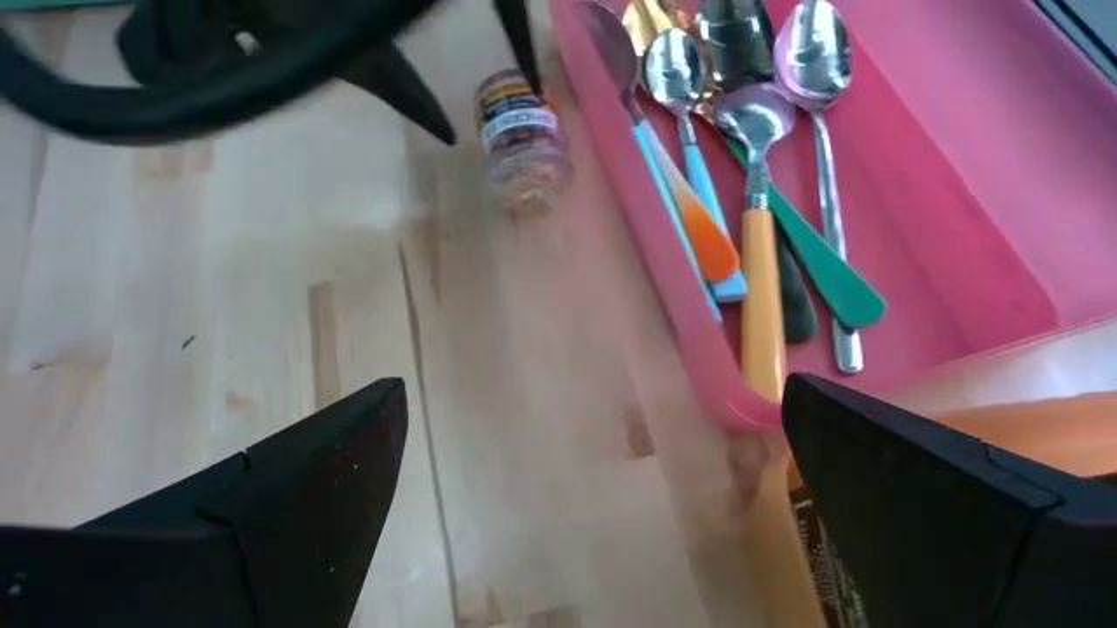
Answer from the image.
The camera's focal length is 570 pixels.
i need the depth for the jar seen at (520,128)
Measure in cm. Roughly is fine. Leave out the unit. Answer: 25
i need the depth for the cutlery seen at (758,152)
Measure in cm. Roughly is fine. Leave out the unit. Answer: 27
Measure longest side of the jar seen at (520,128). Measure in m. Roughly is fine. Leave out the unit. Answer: 0.06
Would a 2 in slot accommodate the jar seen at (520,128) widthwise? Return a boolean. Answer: true
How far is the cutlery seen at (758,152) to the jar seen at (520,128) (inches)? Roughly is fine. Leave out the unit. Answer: 5
